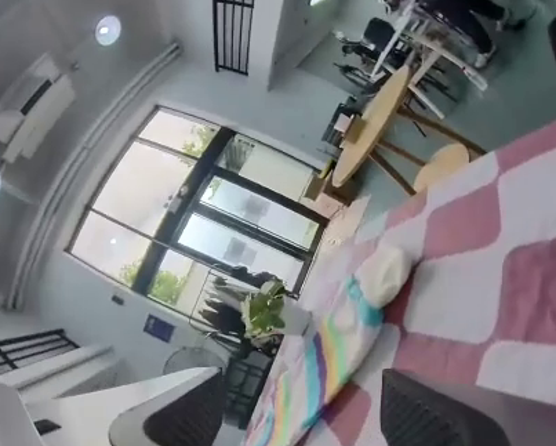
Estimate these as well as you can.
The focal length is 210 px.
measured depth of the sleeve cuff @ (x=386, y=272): 0.6 feet
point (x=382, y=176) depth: 7.7 feet
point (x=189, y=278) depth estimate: 10.8 feet
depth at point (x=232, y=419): 6.7 feet
